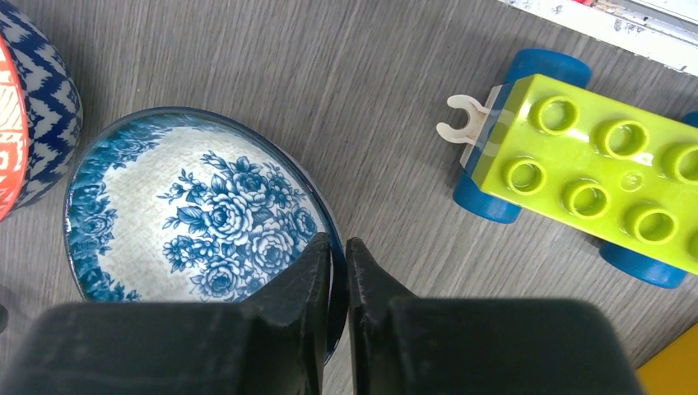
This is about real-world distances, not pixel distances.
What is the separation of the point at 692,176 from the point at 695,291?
0.106m

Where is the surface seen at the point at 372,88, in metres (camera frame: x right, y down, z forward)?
(0.012, -0.050, 0.158)

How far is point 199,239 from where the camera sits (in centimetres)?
17.7

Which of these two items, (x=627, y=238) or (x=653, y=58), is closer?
(x=627, y=238)

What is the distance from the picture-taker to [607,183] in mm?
86

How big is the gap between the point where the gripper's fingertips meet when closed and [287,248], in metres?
0.032

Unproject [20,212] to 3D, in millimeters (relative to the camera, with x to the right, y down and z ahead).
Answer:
(-202, 7, 219)

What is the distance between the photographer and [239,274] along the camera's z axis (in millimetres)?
180

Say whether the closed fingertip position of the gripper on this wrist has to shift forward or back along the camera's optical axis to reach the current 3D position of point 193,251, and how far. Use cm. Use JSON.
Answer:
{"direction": "forward", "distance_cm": 2.8}

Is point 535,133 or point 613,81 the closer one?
point 535,133

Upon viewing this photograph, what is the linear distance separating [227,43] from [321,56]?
46 mm

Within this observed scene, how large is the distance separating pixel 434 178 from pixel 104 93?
0.579ft

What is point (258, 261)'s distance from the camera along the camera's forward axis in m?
0.177

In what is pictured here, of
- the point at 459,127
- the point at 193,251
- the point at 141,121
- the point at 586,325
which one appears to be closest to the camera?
the point at 586,325

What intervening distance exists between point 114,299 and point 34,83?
93 millimetres

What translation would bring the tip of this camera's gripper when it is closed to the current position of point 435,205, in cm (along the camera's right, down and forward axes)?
(4.5, -1.7, 1.5)

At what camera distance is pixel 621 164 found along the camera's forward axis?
0.085 m

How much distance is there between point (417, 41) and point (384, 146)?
4.6 cm

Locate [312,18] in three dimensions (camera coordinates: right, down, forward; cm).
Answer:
(-1.4, -8.1, 15.6)

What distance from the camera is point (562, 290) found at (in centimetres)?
16.1

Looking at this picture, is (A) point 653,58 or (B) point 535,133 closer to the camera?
(B) point 535,133

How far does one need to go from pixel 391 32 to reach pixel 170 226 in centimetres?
13.5

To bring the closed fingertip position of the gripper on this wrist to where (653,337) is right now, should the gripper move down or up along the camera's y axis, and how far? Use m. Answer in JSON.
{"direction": "down", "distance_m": 0.043}

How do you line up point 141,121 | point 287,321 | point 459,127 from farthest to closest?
point 459,127, point 141,121, point 287,321

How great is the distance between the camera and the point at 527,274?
0.163 m

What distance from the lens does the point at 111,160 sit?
143 mm

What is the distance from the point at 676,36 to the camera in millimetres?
131
